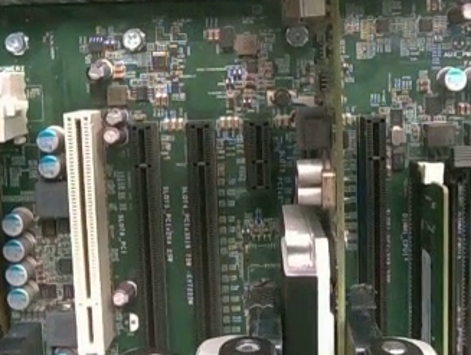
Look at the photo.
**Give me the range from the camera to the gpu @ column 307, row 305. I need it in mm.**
138 millimeters

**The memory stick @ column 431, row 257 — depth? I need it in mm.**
199 millimeters

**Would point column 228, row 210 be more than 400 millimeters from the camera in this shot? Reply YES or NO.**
NO

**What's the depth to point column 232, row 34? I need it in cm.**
20.0 centimeters

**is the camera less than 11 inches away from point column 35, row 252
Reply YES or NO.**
YES

